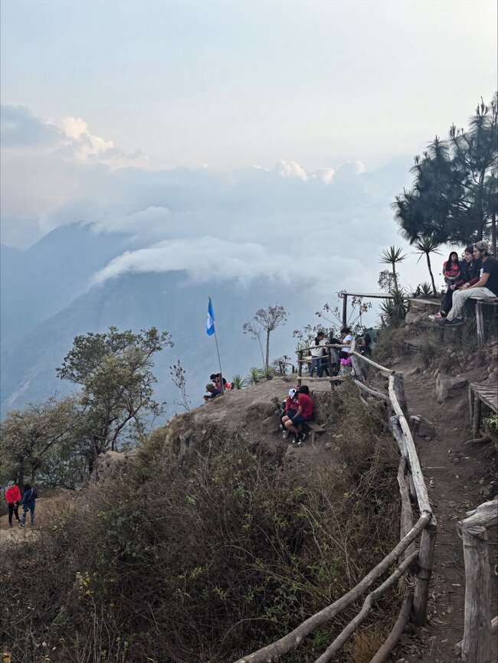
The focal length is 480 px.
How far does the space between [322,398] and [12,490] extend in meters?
11.4

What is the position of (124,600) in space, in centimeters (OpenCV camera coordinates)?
(-180, 390, 700)

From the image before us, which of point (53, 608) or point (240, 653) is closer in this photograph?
point (240, 653)

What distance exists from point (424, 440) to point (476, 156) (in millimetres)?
12865

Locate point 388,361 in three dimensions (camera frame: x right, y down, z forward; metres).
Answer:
(3.74, 0.81, 13.02)

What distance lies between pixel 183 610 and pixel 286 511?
1.73 metres

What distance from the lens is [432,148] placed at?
57.2 feet

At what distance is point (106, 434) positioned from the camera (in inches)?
882

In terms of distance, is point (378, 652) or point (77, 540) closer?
point (378, 652)

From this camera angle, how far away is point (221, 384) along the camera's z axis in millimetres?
15164

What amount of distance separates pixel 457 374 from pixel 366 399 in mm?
2308

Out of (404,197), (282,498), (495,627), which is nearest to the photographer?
(495,627)

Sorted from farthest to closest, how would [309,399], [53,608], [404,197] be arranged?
1. [404,197]
2. [309,399]
3. [53,608]

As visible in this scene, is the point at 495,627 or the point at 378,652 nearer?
the point at 495,627

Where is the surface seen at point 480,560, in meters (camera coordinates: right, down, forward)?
(1.44, 1.42, 3.01)

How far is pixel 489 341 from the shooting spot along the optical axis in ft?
31.0

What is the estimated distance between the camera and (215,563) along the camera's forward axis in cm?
609

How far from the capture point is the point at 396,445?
6559mm

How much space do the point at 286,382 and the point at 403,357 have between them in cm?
368

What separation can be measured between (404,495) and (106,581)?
4680 millimetres

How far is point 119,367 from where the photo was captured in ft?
73.5

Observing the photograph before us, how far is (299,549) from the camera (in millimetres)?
6117

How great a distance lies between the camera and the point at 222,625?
5.70 m
